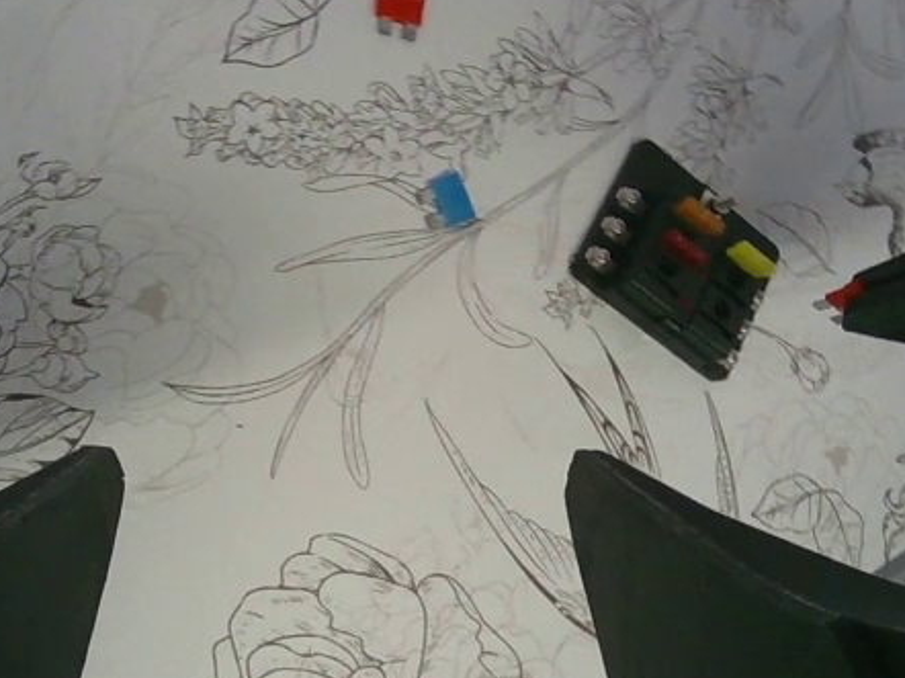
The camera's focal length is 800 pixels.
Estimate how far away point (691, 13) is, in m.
0.353
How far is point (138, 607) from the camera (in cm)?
25.9
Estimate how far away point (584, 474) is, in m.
0.139
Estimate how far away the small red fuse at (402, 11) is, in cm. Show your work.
Actual size ~ 1.9 cm
Opposite edges: (375, 5), (423, 17)
Apparent size = sqrt((423 - 375)**2 + (17 - 5)**2) = 49 px
Distance = focal length * actual size / apparent size = 800 * 1.9 / 49 = 31.0 cm
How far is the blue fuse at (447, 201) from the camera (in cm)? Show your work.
Actual size ~ 2.0 cm
Opposite edges: (437, 177), (458, 226)
Apparent size = sqrt((458 - 437)**2 + (226 - 177)**2) = 53 px
Distance = focal length * actual size / apparent size = 800 * 2.0 / 53 = 30.2 cm
